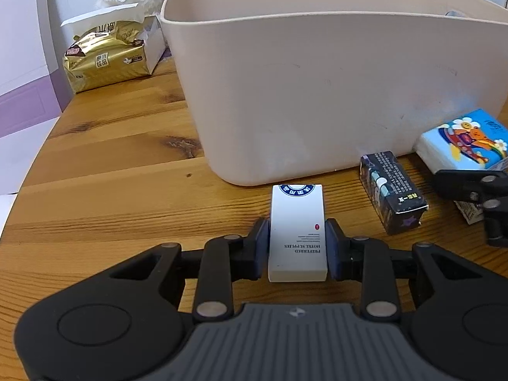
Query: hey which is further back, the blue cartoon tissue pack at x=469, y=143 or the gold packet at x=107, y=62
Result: gold packet
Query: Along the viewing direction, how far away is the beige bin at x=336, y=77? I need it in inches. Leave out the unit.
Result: 5.5
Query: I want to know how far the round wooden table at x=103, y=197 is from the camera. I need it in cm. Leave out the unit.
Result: 19.2
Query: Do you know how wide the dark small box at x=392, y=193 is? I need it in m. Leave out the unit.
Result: 0.029
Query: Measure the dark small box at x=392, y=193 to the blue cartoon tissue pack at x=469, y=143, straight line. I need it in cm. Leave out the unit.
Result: 6.6
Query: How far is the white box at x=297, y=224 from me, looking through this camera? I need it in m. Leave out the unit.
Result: 0.153
